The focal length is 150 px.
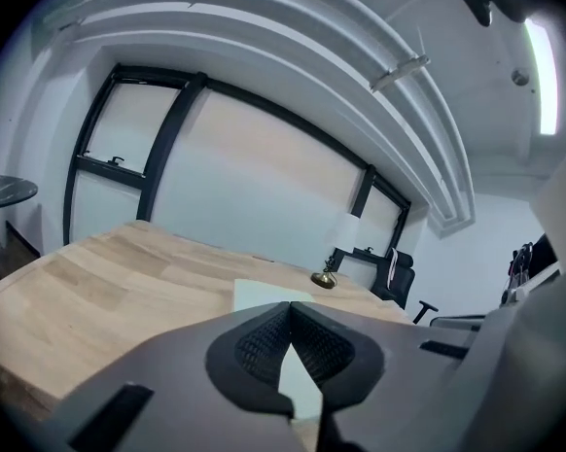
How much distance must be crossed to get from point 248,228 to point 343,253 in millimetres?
904

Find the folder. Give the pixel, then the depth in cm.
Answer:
(266, 295), 34.9 cm

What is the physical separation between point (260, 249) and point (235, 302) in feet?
2.828

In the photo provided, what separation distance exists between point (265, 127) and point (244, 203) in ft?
1.948

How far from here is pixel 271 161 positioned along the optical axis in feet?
3.434

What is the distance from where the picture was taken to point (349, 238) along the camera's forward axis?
0.618 m

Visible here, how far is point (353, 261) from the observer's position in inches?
55.55

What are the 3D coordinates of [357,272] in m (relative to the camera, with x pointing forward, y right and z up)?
(1.457, 0.817, -0.511)

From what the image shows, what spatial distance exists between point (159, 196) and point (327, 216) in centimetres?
133.3

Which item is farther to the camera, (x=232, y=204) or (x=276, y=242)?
(x=276, y=242)

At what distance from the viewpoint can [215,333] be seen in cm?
6.0

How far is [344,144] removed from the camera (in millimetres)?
1117

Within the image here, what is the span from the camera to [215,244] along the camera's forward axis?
40.85 inches

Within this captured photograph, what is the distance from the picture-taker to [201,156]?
90.7 cm

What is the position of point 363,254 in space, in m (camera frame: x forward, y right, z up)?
(1.395, 0.837, -0.291)

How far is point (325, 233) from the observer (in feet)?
4.215

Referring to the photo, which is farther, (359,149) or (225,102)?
(359,149)
